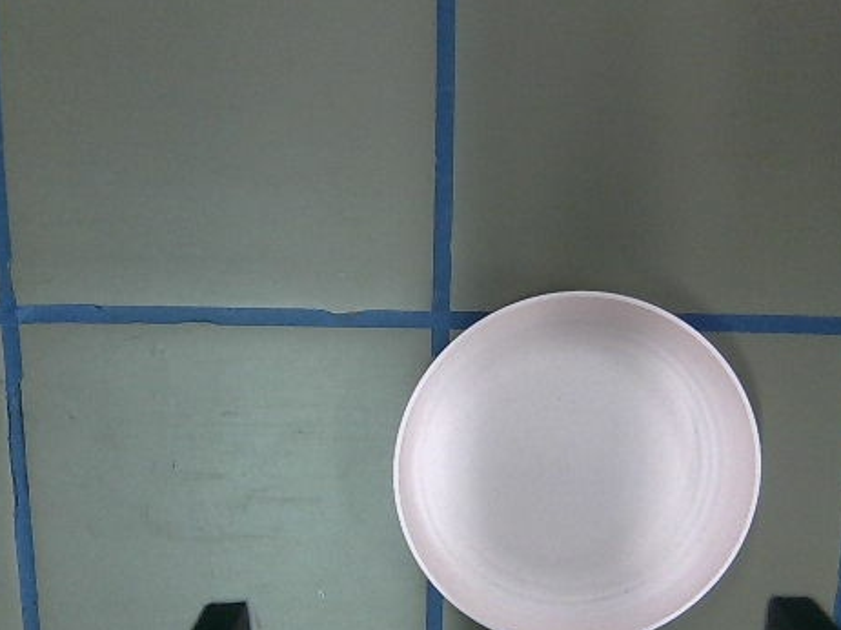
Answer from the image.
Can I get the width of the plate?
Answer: 19.6 centimeters
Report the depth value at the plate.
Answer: 48.1 centimeters
